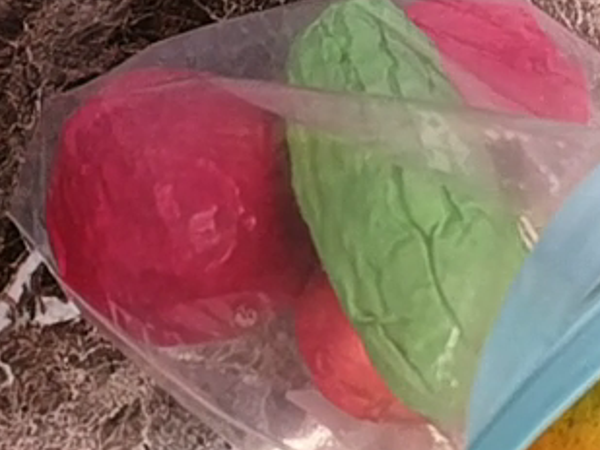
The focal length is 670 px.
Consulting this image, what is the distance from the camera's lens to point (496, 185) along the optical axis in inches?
4.56

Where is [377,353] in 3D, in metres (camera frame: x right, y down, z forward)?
(0.014, 0.024, 0.121)

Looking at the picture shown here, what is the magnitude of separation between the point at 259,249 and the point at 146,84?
0.167ft

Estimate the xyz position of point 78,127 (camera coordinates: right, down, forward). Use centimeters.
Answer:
(-5.4, -2.3, 15.5)

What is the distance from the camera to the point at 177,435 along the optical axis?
210mm

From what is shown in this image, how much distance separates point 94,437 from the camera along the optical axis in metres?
0.202

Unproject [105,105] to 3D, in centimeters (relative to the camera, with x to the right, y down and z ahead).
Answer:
(-4.7, -2.8, 15.5)

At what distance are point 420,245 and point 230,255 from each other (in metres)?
0.046

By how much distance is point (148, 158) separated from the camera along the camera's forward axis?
5.71 inches

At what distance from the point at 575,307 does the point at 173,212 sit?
0.091m

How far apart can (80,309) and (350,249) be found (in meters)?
0.114

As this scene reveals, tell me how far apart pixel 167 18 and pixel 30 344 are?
117 millimetres

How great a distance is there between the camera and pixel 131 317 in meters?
0.154

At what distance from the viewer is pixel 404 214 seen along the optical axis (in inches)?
4.68

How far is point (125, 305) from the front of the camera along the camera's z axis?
153 mm

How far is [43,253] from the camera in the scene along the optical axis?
0.201m

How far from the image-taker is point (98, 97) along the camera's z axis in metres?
0.158

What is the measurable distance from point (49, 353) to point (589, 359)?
0.568 ft

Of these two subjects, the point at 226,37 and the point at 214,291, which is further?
the point at 226,37

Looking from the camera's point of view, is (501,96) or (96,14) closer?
(501,96)

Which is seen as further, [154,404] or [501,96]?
[154,404]
